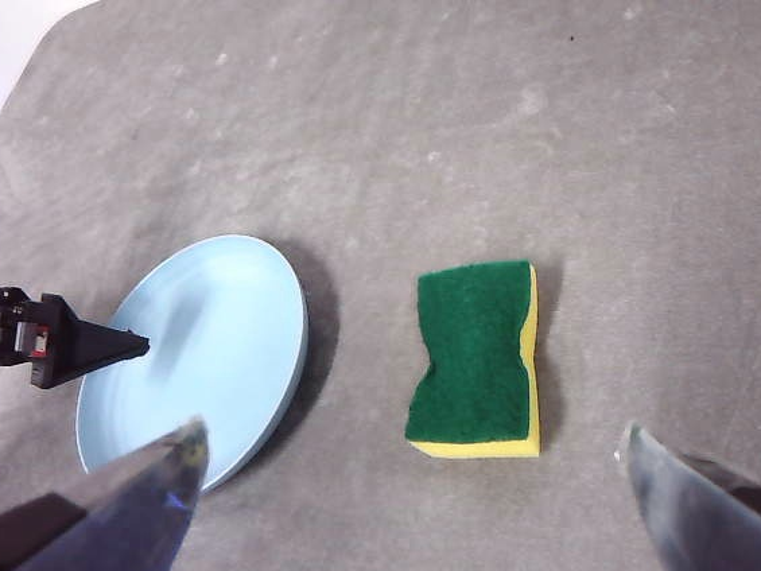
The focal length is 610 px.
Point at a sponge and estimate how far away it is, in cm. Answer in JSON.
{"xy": [476, 360], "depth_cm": 30.9}
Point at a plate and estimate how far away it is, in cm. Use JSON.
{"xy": [200, 362], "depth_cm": 43.8}
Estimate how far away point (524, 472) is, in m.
0.309
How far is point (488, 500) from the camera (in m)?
0.311
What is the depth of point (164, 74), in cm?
65.7
